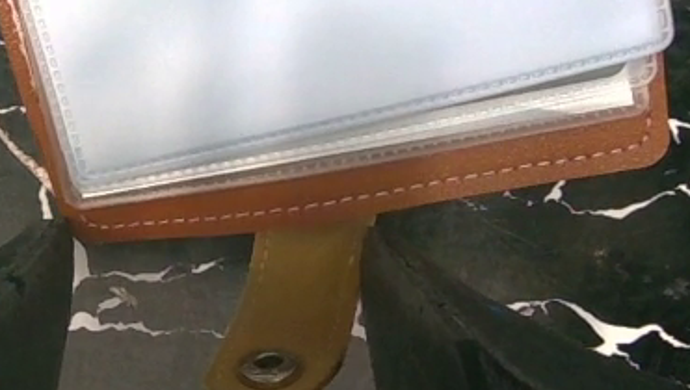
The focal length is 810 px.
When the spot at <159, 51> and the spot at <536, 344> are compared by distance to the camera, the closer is the spot at <536, 344>.
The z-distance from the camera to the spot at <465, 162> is fourteen centimetres.
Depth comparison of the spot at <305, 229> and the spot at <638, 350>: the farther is the spot at <638, 350>.
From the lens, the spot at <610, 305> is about seventeen centimetres away.
